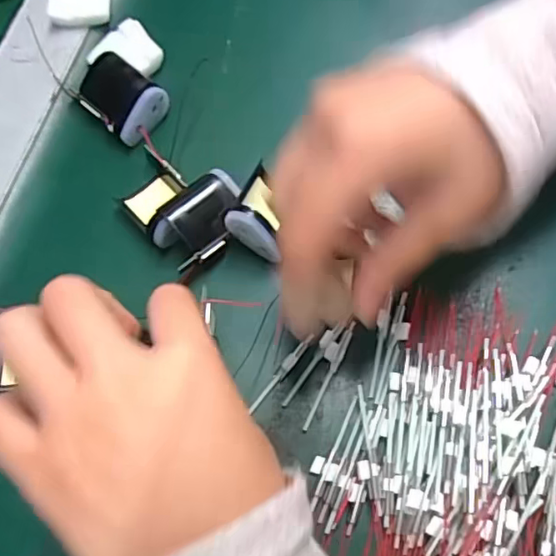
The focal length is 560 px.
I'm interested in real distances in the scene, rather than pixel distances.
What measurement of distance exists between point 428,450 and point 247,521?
0.442ft

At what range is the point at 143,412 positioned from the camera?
158mm

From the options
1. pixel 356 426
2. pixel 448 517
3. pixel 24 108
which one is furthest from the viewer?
pixel 24 108

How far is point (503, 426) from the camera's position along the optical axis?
0.796 ft

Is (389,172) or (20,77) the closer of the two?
(389,172)

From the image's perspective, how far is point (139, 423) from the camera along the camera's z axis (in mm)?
155

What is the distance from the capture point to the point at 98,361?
167 mm

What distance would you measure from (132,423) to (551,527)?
19.0cm

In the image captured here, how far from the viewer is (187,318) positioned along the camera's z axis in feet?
0.610

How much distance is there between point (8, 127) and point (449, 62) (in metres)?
0.258

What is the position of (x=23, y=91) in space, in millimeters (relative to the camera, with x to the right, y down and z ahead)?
(-151, -109, 351)

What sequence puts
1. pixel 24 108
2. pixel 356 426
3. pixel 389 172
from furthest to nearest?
pixel 24 108 → pixel 356 426 → pixel 389 172

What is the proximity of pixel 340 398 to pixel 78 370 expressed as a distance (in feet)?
0.467

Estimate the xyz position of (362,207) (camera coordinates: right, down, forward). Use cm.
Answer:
(2.8, -2.2, 18.4)

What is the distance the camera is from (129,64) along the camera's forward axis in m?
0.336

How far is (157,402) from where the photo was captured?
0.524ft

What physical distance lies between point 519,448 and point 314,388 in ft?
0.321

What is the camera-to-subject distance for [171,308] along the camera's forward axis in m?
0.190

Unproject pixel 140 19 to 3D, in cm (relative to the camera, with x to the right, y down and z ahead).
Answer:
(-8.3, -15.5, 36.2)

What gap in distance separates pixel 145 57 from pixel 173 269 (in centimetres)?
13.4

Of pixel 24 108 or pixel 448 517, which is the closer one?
pixel 448 517

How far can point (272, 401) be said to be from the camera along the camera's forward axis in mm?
268

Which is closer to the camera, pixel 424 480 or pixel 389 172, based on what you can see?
pixel 389 172
